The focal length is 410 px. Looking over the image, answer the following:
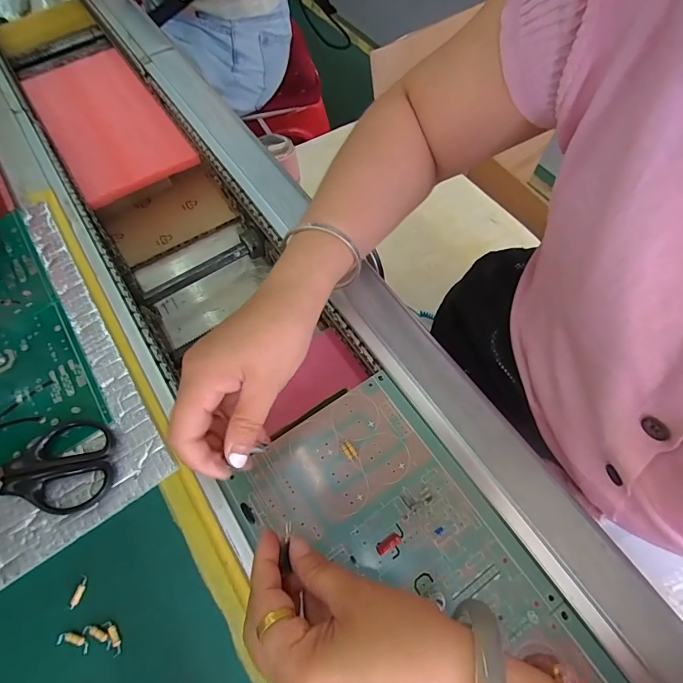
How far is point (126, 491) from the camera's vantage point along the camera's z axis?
0.270 metres

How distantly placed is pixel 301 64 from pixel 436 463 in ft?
3.278

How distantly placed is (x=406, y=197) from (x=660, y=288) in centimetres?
18.8

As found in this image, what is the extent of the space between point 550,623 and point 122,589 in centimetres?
26.5

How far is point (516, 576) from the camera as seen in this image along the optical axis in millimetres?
259

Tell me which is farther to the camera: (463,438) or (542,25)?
(463,438)

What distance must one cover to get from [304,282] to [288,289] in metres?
0.012

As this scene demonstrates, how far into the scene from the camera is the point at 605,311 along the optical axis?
0.749 feet

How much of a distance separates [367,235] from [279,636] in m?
0.245

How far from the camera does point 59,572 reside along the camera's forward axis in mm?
256

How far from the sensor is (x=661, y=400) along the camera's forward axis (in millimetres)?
226

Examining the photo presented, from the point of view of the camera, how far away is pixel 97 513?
0.266 metres

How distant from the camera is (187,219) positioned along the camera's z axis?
52.6 cm

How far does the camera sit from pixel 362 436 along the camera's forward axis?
11.85 inches

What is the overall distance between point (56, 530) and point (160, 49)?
1.768ft

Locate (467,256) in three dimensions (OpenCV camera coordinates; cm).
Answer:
(19.6, -13.2, 63.4)

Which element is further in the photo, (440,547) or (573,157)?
(440,547)

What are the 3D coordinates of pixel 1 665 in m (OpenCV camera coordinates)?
(-0.201, 0.191, 0.241)

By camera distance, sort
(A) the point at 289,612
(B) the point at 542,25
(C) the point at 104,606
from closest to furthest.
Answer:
(A) the point at 289,612 → (B) the point at 542,25 → (C) the point at 104,606

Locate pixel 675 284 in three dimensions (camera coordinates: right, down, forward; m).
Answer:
(0.166, -0.028, 0.203)

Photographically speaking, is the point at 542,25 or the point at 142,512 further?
the point at 142,512

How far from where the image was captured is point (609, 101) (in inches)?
8.14

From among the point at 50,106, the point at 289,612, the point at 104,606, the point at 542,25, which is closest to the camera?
the point at 289,612
